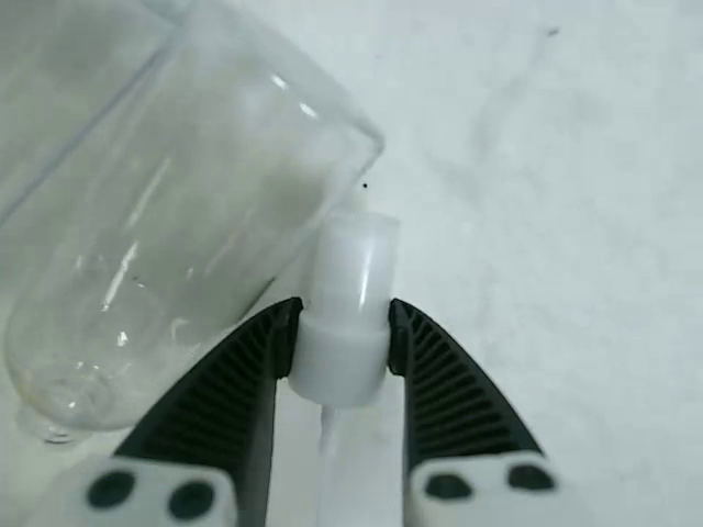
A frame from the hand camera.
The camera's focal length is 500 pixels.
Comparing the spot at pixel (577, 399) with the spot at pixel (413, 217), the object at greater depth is the spot at pixel (577, 399).
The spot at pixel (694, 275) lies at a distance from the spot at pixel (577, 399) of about 1.9 in.
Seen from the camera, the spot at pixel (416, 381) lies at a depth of 4.1 in.
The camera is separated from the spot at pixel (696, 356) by 5.5 in.
